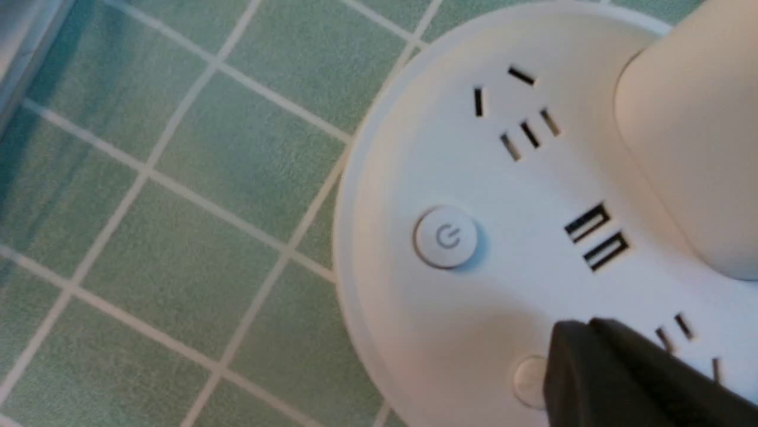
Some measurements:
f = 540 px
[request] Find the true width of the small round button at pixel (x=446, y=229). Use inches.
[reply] 0.6
